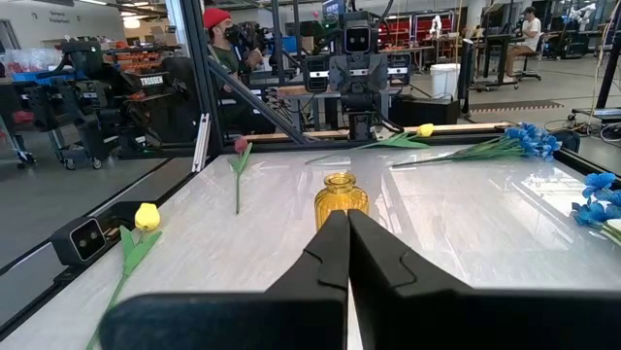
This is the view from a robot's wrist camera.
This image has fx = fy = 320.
The gripper must shift which way to line up with the vase located at [341, 198], left or right? Tell me briefly.
From the hand's current position, the vase located at [341, 198] is to the right.
